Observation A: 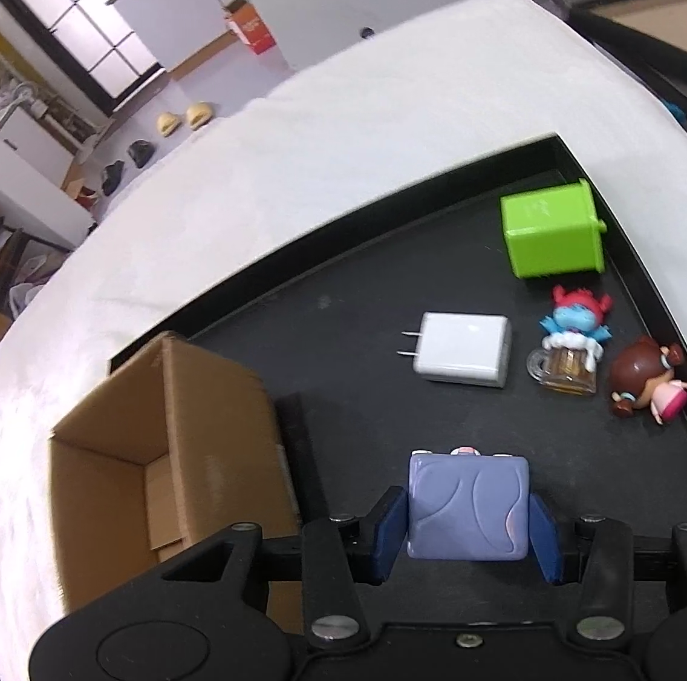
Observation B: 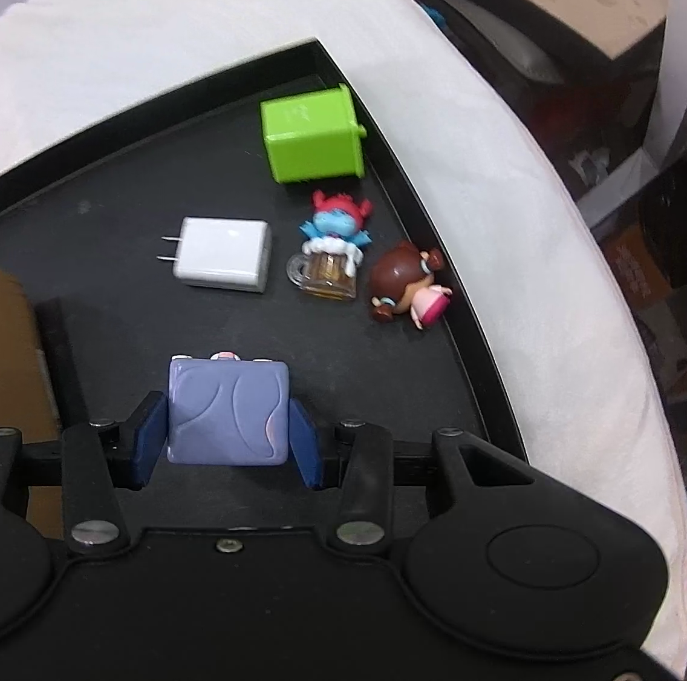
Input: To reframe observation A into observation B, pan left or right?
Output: right
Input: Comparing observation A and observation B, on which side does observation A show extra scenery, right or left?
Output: left
